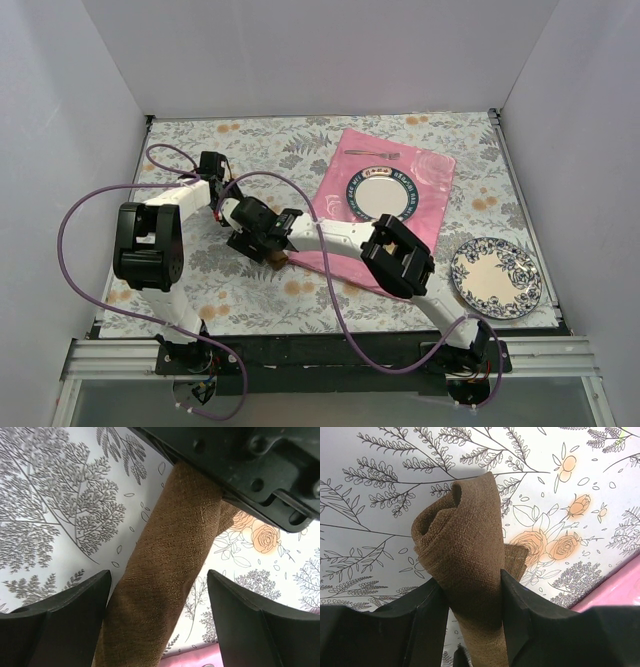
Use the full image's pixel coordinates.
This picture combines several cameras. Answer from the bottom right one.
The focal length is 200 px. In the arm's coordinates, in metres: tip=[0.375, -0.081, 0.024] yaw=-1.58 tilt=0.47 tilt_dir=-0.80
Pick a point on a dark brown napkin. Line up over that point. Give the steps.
Dark brown napkin: pixel (462, 537)
Where the gripper would land: (474, 572)
Error right in the picture ≈ -0.015 m
Error up in the picture ≈ 0.046 m
Picture right, in the arm's axes = (cos(yaw), sin(yaw)) = (cos(-1.58), sin(-1.58)) = (-0.009, -1.000)
Picture up, in the arm's axes = (-sin(yaw), cos(yaw)) = (1.000, -0.009)
Move = error right * picture right + error up * picture up = -0.015 * (-0.009, -1.000) + 0.046 * (1.000, -0.009) = (0.046, 0.015) m
Goal = tip + move = (0.375, -0.081) + (0.046, 0.015) = (0.421, -0.066) m
Distance to move = sqrt(0.046^2 + 0.015^2) = 0.048 m
Lined up before moving (within 0.02 m)? 0.048 >= 0.02, so no
